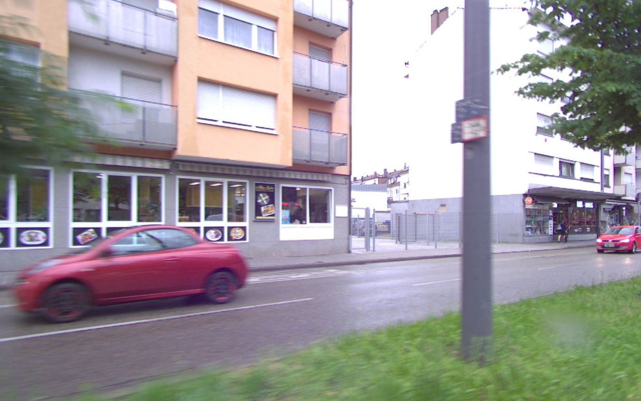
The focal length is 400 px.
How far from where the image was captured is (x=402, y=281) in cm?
979

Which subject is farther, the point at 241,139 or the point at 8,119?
the point at 241,139

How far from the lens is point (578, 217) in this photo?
37.0 metres

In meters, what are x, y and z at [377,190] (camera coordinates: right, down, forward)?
(8.81, -1.40, 61.87)

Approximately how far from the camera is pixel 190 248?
7.36 metres

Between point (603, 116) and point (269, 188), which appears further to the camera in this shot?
point (269, 188)

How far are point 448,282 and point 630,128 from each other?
4.61m

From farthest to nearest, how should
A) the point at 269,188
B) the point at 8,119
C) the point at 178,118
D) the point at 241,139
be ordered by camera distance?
the point at 269,188 → the point at 241,139 → the point at 178,118 → the point at 8,119

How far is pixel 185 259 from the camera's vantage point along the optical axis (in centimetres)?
696

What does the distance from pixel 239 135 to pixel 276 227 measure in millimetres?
4132

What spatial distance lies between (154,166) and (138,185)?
4459 mm

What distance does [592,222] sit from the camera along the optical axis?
35984mm

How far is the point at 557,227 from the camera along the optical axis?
30.3m

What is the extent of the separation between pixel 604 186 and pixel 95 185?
145 feet

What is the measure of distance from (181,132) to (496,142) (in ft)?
80.9

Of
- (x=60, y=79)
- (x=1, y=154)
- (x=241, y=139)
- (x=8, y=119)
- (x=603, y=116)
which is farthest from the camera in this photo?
(x=241, y=139)

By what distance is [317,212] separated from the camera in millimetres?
20876

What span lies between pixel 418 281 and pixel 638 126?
5299 millimetres

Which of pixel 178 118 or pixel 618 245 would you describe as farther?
pixel 618 245

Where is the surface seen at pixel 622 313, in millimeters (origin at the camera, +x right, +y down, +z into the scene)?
(4292, 1539, 5551)

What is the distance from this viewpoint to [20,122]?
2098mm

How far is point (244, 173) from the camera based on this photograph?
1622 centimetres

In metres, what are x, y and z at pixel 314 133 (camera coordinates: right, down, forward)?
(-0.29, -2.84, 17.81)
